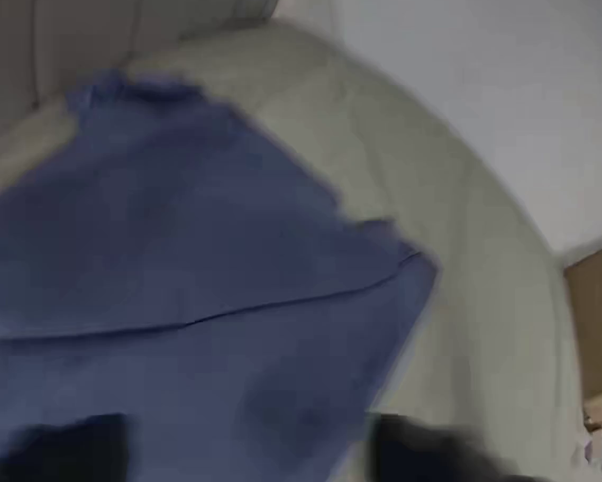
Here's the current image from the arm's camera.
- From where the camera is, is the spot at pixel 485,276 the more distant one compared to the spot at pixel 301,58? Write 1 for yes and 0 for no.
- 0
- From where the camera is, is the spot at pixel 235,49 the more distant one compared to the spot at pixel 421,421? Write 1 for yes and 0 for no.
- 1
- From where the camera is, is the spot at pixel 336,333 the more distant one compared to the spot at pixel 278,41? Write 1 for yes and 0 for no.
- 0
- How much distance separates the camera from the spot at pixel 479,236, in m? Reply in plain English.
- 0.496 m.
- If I drew a straight line from the spot at pixel 278,41 to the spot at pixel 301,58, how long would it be, in m? Reply in plain English.
- 0.069 m or so.
